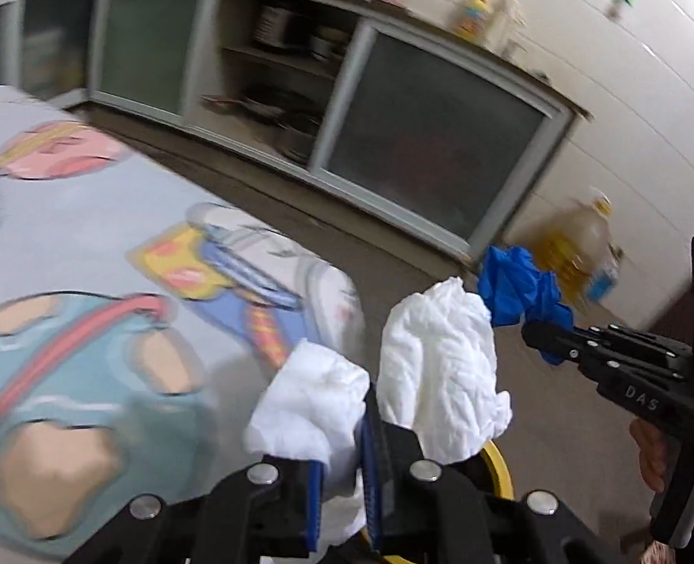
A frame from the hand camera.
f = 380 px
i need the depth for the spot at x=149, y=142 134 cm, roughly.
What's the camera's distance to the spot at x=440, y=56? It's about 88 cm away.
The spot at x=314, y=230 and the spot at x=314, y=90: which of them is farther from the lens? The spot at x=314, y=90 is the more distant one.
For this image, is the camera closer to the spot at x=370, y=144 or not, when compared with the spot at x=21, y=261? no
